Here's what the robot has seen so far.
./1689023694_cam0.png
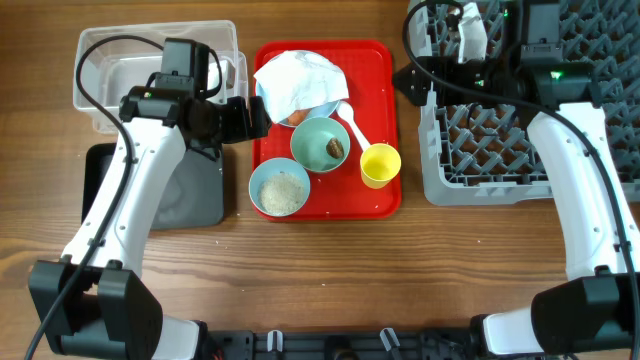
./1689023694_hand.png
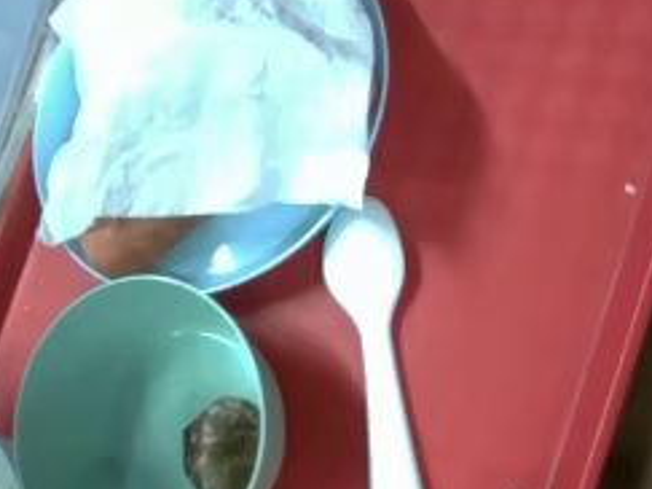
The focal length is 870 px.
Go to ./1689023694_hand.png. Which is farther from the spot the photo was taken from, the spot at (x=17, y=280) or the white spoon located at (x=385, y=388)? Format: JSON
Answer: {"estimate": "spot at (x=17, y=280)"}
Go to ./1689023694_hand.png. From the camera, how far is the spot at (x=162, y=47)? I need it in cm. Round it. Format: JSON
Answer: {"estimate_cm": 36}
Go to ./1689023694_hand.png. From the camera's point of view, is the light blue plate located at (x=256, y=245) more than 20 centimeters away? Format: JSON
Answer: {"estimate": true}
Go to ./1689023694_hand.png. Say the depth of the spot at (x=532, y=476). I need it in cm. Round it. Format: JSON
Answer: {"estimate_cm": 32}
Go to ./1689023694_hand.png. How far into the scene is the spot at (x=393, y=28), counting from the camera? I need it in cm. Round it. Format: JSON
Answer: {"estimate_cm": 39}
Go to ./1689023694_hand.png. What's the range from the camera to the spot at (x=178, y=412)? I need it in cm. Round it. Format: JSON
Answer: {"estimate_cm": 38}
